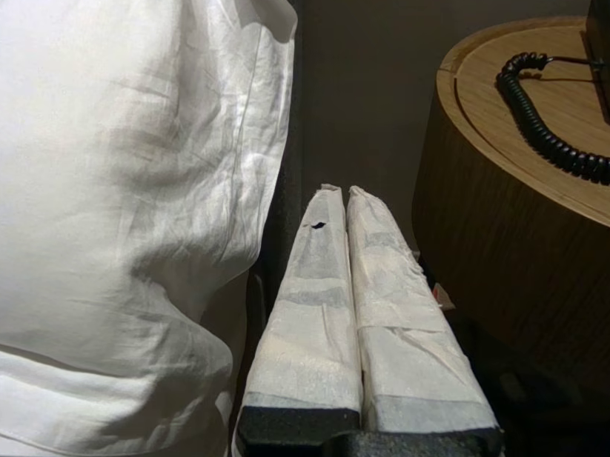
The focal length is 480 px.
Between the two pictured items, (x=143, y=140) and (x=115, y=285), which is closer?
(x=115, y=285)

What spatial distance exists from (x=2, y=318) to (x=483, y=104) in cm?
38.8

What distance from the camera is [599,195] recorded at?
1.097 feet

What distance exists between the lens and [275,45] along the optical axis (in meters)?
0.40

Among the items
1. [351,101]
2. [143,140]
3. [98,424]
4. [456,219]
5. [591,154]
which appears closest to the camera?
[98,424]

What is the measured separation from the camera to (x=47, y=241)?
0.23m

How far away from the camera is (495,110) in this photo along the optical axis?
415 millimetres

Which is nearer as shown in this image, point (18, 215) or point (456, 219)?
point (18, 215)

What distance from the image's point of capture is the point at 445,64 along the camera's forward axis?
1.522 feet

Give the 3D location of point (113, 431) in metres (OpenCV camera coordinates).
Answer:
(-0.095, 0.101, 0.241)

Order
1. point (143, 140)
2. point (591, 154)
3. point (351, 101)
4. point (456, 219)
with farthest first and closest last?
point (351, 101)
point (456, 219)
point (591, 154)
point (143, 140)

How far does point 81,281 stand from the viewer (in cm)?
23.6

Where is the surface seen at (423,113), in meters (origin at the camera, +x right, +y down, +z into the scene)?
(0.190, -0.184, 0.774)

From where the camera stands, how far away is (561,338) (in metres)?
0.37

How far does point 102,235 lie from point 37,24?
0.16 metres

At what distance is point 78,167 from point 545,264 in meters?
0.31

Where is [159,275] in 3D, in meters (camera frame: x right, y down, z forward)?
(-0.082, 0.026, 0.273)

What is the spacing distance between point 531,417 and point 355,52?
0.66 metres

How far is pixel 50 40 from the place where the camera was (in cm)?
29.5

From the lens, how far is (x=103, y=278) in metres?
0.24

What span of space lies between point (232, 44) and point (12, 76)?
172 millimetres

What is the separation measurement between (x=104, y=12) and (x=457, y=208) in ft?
1.00
